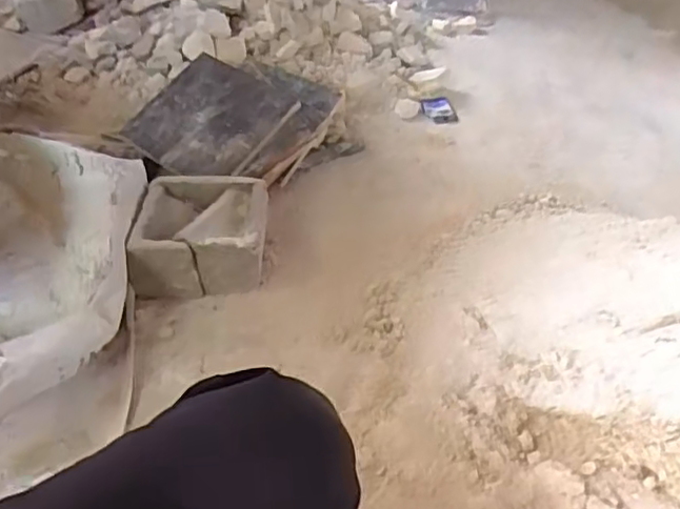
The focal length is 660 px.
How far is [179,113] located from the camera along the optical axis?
3.783ft

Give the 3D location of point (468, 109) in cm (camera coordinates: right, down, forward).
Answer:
(30.5, -34.3, 153.2)

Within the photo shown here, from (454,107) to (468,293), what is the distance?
707 mm

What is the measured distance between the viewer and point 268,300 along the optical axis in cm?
101.9

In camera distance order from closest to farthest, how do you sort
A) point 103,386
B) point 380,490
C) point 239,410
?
point 239,410
point 380,490
point 103,386

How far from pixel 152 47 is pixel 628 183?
1.04 meters

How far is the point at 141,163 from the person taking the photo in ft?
3.54

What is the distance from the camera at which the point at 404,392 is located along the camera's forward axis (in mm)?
890

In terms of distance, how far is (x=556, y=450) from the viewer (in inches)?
33.11

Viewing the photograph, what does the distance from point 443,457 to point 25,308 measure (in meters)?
0.57

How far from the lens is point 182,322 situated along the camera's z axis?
960 millimetres

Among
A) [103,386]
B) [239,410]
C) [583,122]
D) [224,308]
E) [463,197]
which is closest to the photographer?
[239,410]

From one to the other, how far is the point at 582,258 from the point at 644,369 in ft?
0.56

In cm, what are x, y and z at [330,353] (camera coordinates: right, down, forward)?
(-1.4, 14.4, 95.9)

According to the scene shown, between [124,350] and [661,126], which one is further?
[661,126]

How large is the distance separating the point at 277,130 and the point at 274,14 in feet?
1.58

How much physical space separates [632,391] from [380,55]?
1.06 meters

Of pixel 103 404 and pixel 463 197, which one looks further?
pixel 463 197

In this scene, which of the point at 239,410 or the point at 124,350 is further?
the point at 124,350

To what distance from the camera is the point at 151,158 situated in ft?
3.71

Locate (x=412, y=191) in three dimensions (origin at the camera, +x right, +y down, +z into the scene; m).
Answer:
(0.143, -0.124, 1.289)

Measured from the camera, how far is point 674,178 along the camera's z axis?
1376mm

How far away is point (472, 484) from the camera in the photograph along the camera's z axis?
80.1cm
